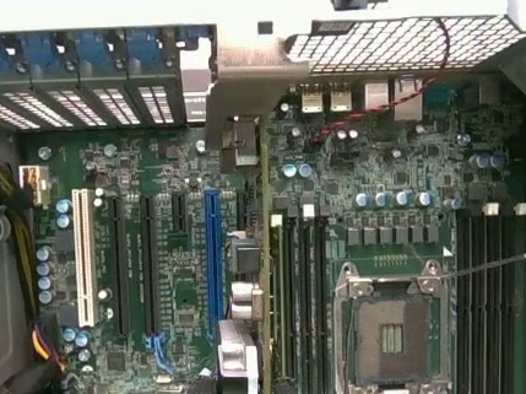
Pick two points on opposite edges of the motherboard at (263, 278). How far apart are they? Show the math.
Physical size ≈ 31.6 cm
Edges: (38, 278), (521, 278)
Size in the image = 521 - 38 = 483 px
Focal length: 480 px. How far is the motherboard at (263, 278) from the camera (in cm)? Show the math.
Distance = focal length * physical size / size in the image = 480 * 31.6 / 483 = 31.4 cm
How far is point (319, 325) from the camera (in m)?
0.314
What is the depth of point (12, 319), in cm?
29.1
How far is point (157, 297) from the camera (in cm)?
31.0
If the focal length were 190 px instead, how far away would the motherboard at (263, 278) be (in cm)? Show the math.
Distance = focal length * physical size / size in the image = 190 * 31.6 / 483 = 12.4 cm
